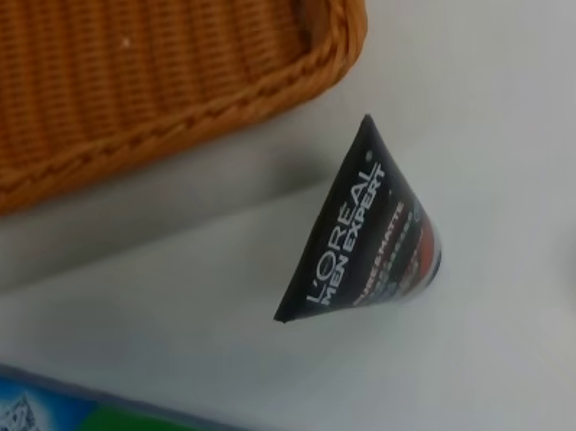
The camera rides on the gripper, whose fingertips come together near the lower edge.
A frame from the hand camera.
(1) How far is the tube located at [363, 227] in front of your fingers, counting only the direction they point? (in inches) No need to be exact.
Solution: 8 in
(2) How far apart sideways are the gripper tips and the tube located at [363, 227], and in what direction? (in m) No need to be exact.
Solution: Right 0.02 m
